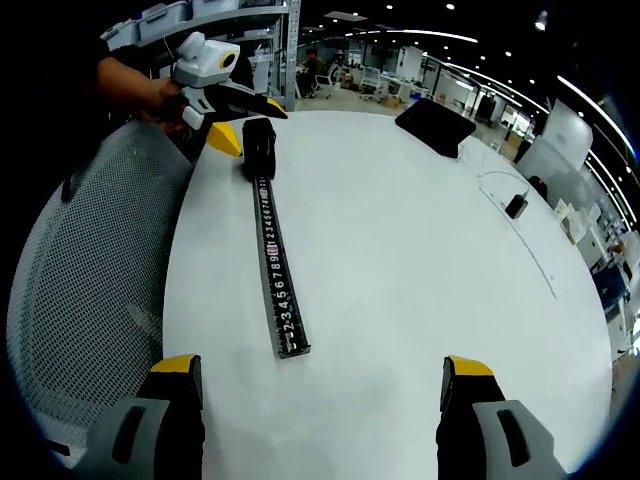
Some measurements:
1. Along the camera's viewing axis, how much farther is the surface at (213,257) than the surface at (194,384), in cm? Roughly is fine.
The surface at (213,257) is 13 centimetres farther back.
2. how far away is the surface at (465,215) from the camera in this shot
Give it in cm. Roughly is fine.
It's 28 centimetres away.
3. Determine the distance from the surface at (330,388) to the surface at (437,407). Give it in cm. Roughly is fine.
About 10 centimetres.
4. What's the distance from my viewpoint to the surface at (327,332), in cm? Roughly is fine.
It's 17 centimetres away.
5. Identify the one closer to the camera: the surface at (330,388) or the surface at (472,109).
the surface at (330,388)
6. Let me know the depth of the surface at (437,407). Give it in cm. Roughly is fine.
About 13 centimetres from the camera.
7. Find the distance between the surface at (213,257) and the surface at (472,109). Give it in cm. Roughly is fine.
Around 597 centimetres, point to point.
